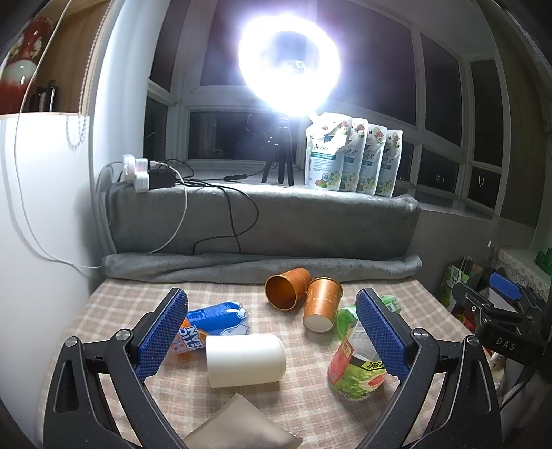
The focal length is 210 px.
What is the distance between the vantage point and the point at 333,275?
0.464 m

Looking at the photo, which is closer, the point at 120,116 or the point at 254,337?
the point at 254,337

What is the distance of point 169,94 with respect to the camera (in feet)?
2.543

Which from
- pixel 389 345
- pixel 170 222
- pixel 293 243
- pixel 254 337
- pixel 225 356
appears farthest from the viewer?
pixel 293 243

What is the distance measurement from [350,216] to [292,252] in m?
0.159

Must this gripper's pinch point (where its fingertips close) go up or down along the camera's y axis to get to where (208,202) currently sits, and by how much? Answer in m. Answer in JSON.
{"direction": "up", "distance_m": 0.091}

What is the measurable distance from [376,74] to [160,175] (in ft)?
4.679

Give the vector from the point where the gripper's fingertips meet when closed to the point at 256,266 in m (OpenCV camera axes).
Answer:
(-0.033, 0.043, 0.311)

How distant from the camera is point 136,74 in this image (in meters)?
0.428

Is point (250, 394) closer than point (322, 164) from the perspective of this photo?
Yes

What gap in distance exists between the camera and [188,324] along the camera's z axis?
251 mm

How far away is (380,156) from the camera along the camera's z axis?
1.753ft

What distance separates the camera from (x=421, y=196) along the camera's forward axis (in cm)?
130.5

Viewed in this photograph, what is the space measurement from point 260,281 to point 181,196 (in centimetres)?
24.6

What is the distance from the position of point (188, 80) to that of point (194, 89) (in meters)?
0.068

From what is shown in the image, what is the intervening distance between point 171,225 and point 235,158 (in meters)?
0.818

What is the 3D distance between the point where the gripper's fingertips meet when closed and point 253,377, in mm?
157

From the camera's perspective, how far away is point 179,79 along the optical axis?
0.838 m

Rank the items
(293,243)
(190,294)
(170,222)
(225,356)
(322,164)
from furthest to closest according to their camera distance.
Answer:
1. (322,164)
2. (293,243)
3. (170,222)
4. (190,294)
5. (225,356)

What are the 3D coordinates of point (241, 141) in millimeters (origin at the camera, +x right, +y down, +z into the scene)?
(-171, -496, 1110)

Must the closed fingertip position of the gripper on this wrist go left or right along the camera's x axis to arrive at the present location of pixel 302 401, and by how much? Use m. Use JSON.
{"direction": "right", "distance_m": 0.039}

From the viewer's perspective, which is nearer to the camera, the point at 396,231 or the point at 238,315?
the point at 238,315

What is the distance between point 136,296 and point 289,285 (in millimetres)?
318

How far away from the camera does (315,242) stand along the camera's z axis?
483 mm

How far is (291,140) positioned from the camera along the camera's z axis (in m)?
0.499

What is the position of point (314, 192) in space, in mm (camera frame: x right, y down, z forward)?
(95, -83, 464)

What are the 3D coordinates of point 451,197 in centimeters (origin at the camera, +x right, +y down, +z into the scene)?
(158.1, -28.9, 136.5)
